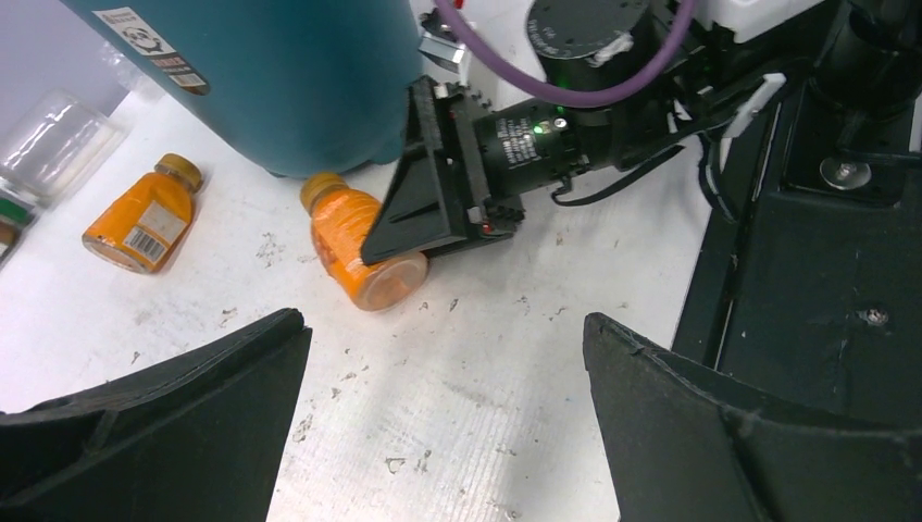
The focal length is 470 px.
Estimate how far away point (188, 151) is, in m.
0.528
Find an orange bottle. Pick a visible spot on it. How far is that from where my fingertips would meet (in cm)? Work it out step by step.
Where the fingertips would meet: at (442, 320), depth ≈ 14.9 cm
Orange bottle: at (378, 285), depth ≈ 34.4 cm
Ahead = object depth - fingertip depth = 34.4 - 14.9 = 19.5 cm
Right of the fingertips ≈ -5.3 cm
Down from the fingertips ≈ -0.3 cm
Total distance = √(ahead² + right² + down²) = √(19.5² + (-5.3)² + (-0.3)²) = 20.2 cm
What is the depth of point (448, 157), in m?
0.292
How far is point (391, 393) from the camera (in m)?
0.349
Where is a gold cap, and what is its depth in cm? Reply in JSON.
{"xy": [174, 163], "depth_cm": 47.0}
